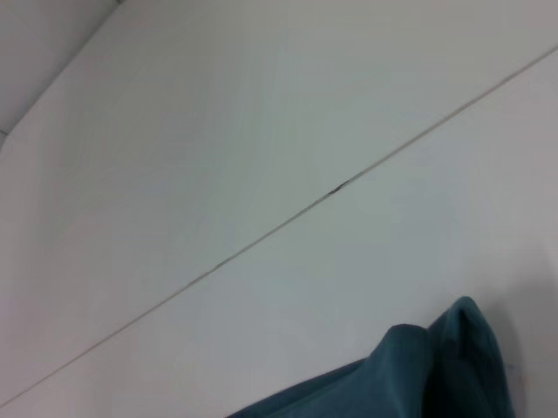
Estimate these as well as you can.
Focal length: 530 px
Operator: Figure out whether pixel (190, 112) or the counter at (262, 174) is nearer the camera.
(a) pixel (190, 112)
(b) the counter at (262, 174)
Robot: b
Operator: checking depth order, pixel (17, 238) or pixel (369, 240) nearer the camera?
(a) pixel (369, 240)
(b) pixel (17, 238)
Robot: a
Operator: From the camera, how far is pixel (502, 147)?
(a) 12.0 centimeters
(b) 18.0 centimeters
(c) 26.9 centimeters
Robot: c
